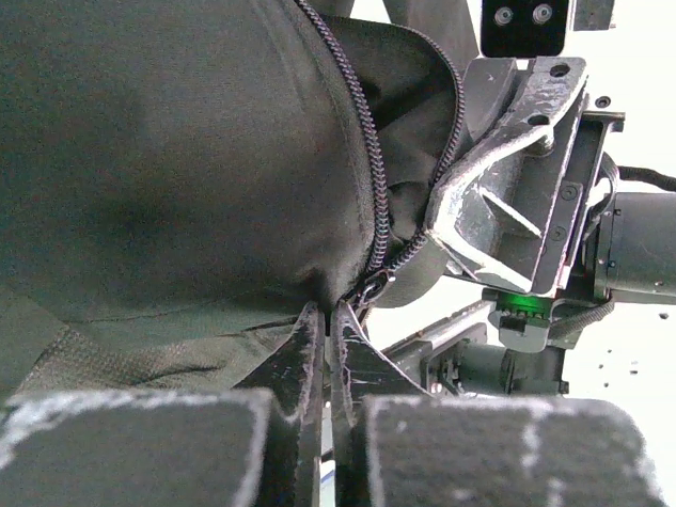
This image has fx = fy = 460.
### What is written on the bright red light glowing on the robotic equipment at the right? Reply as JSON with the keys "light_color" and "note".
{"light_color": "green", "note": "The glowing light is green, not red, and no writing can be made out on it."}

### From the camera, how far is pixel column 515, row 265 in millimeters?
186 mm

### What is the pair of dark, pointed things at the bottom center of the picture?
The gripper's fingers

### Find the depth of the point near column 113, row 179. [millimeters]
135 mm

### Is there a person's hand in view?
No, none is visible.

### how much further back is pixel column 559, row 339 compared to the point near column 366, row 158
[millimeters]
204 mm

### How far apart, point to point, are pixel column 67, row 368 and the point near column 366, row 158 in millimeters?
177 mm

